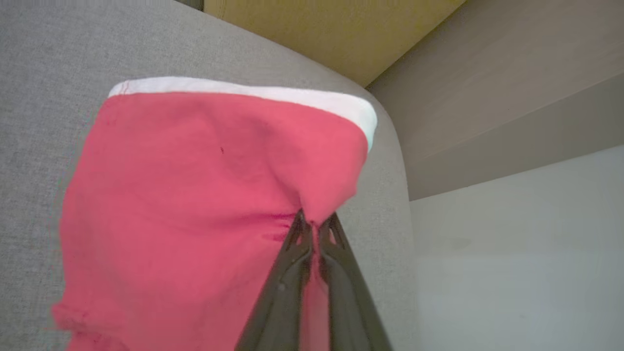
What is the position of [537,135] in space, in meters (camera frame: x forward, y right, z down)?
(0.291, 0.283, -0.076)

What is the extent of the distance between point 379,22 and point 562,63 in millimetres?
209

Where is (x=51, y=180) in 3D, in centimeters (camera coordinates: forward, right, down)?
(14.0, -16.0, -1.0)

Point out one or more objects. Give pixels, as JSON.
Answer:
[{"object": "plain red cloth", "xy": [195, 195]}]

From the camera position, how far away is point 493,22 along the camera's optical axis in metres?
0.301

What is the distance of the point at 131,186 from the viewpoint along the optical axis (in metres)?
0.134

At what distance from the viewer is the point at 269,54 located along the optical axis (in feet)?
0.916

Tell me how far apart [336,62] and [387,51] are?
0.255 feet

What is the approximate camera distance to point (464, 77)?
332mm

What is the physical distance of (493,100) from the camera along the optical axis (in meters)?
0.297

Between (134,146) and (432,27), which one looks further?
(432,27)

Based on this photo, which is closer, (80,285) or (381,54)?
(80,285)

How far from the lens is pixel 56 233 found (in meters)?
0.137

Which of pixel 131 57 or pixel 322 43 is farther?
pixel 322 43

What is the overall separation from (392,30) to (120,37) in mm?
312

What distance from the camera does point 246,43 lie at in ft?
0.875

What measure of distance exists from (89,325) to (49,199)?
0.079 m

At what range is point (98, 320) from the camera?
0.426 feet
